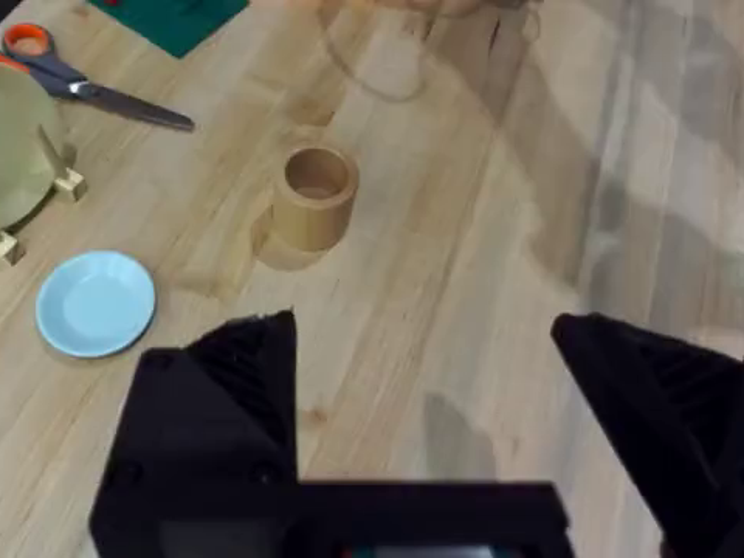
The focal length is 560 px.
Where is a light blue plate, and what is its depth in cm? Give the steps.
Position in the image: (96, 289)
Edges: (37, 304), (154, 304)
Size in the image = 154 - 37 = 117 px
Real size ≈ 7.8 cm
Depth = focal length × real size / size in the image = 560 × 7.8 / 117 = 37.3 cm
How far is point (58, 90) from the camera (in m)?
0.47
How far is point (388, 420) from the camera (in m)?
0.37
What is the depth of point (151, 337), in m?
0.39
